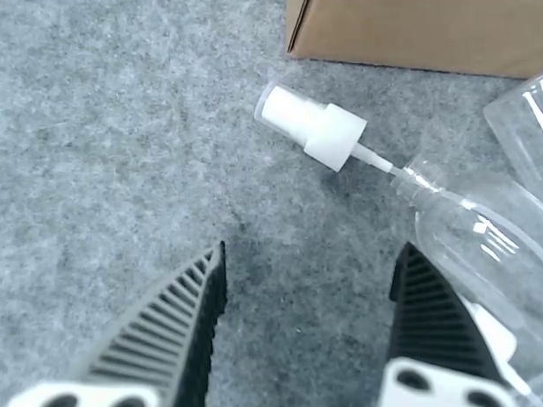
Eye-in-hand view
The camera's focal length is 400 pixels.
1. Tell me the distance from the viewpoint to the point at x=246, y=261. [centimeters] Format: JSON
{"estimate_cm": 14.3}
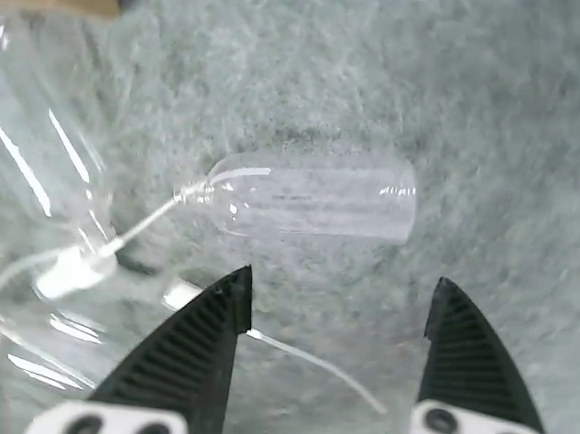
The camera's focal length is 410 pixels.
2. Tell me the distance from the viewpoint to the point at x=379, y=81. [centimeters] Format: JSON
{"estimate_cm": 20.0}
